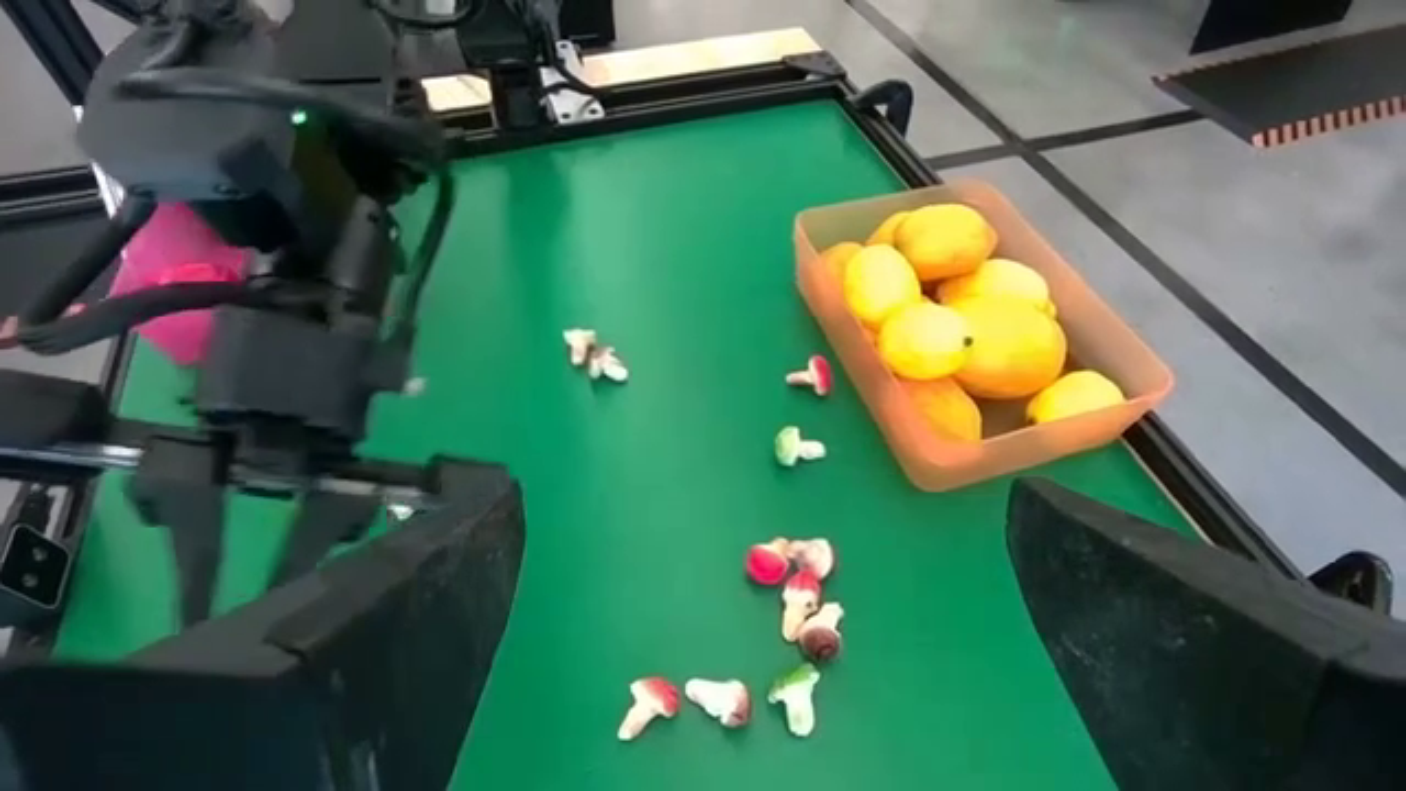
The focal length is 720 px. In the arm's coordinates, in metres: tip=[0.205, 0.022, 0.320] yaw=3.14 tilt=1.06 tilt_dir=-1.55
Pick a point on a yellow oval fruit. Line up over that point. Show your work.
Yellow oval fruit: pixel (925, 339)
Spot straight below the gripper: below the image
Error right in the image ≈ 0.127 m
Error up in the image ≈ 0.277 m
Image right, in the arm's axes = (cos(yaw), sin(yaw)) = (cos(3.14), sin(3.14)) = (-1.000, 0.002)
Image up, in the arm's axes = (-sin(yaw), cos(yaw)) = (-0.002, -1.000)
Move = error right × image right + error up × image up = 0.127 × (-1.000, 0.002) + 0.277 × (-0.002, -1.000) = (-0.128, -0.277) m
New position = tip + move = (0.205, 0.022) + (-0.128, -0.277) = (0.077, -0.255) m
Distance to move = √((-0.128)² + (-0.277)²) = 0.305 m
Lined up before moving (within 0.02 m)? 0.305 ≥ 0.02, so no
